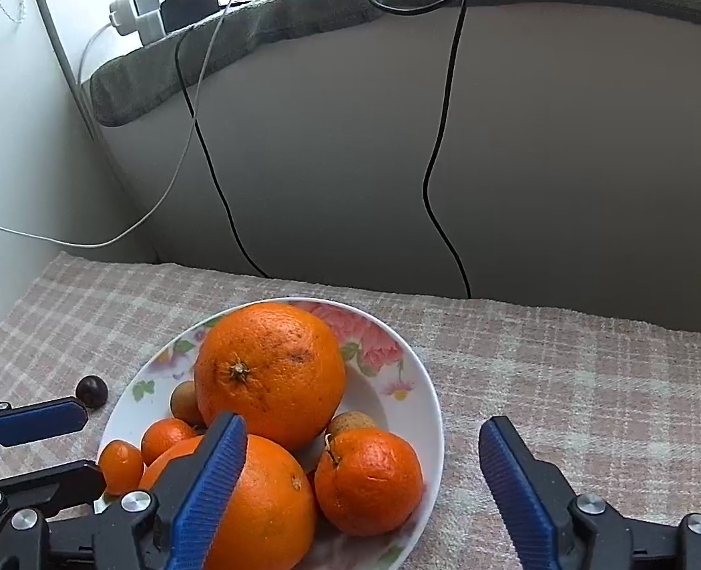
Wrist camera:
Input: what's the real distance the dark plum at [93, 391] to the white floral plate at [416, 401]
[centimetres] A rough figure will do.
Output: 22 centimetres
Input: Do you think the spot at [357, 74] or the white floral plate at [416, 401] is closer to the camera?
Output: the white floral plate at [416, 401]
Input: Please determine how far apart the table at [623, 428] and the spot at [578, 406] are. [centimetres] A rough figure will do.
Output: 3 centimetres
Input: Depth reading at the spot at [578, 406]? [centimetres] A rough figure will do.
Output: 18 centimetres
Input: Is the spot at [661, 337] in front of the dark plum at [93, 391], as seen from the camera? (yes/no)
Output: yes
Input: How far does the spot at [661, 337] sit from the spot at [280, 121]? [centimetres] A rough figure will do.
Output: 35 centimetres
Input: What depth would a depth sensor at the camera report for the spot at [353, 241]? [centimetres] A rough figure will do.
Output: 42 centimetres
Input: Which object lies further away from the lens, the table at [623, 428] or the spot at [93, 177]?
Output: the spot at [93, 177]
